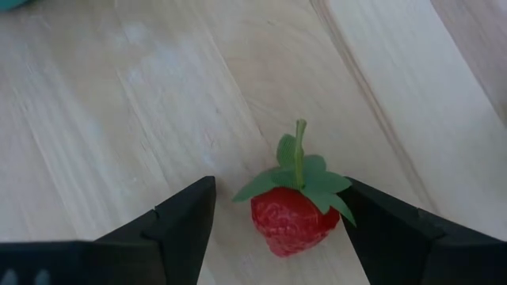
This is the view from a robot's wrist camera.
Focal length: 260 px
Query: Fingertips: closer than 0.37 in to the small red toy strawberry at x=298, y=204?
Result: No.
